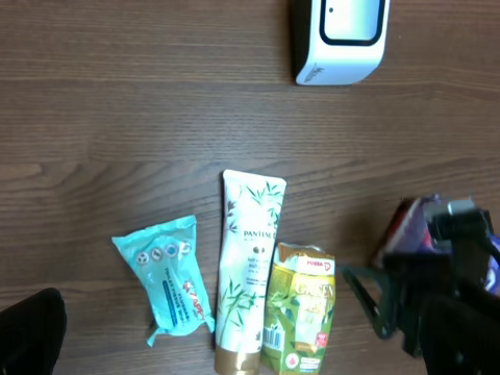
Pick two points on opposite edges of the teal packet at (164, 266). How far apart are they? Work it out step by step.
Real span: about 11.6 cm
Edges: (153, 226), (184, 335)
Span in pixels = sqrt((184 - 153)^2 + (335 - 226)^2) = 113 px
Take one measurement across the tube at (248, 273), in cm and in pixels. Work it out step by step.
Real span: about 5.3 cm
Edges: (218, 272), (268, 274)
Span in pixels = sqrt((268 - 218)^2 + (274 - 272)^2) = 50 px
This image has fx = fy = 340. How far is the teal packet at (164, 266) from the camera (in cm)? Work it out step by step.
Depth = focal length * real span / span in pixels = 340 * 11.6 / 113 = 34.9 cm
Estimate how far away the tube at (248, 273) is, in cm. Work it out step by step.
Depth = focal length * real span / span in pixels = 340 * 5.3 / 50 = 36.0 cm
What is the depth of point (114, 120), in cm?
36.6
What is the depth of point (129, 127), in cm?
36.9
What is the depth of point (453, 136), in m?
0.457
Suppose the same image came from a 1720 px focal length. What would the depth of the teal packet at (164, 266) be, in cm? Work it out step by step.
Depth = focal length * real span / span in pixels = 1720 * 11.6 / 113 = 176.6 cm
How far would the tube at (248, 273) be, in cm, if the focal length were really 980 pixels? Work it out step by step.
Depth = focal length * real span / span in pixels = 980 * 5.3 / 50 = 103.9 cm
